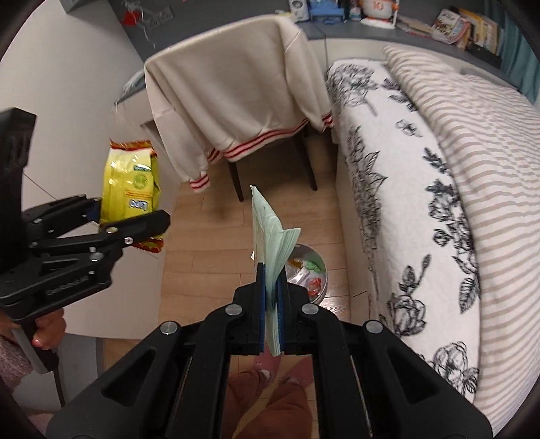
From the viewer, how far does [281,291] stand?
92mm

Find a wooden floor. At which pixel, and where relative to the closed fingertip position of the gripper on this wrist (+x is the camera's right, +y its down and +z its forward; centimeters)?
(206, 243), offset (-34.2, 10.4, 95.2)

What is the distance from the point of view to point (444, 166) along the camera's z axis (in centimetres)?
29.9

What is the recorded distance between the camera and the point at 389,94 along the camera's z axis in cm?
42.3

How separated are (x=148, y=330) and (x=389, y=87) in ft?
4.84

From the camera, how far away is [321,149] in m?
1.19

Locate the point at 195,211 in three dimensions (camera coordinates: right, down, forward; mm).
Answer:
(-442, -34, 1190)

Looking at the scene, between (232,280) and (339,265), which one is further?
(232,280)

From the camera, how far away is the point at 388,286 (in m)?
0.30

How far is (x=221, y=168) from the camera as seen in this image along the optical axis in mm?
1295

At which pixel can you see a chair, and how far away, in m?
(236, 182), 1.016 m

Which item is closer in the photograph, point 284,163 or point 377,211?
point 377,211

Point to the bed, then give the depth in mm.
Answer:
[388, 189], 330 mm

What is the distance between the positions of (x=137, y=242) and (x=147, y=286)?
3.430 feet

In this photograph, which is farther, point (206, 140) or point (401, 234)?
point (206, 140)

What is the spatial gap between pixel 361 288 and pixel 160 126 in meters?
0.76

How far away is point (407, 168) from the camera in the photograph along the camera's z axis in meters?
0.32

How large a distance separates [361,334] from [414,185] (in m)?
0.34

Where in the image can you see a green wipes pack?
(270, 233)

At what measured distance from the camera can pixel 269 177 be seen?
1179 mm

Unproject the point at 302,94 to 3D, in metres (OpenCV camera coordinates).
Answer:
(0.082, -0.309, 0.454)

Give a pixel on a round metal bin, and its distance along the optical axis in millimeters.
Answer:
(317,280), 834 millimeters
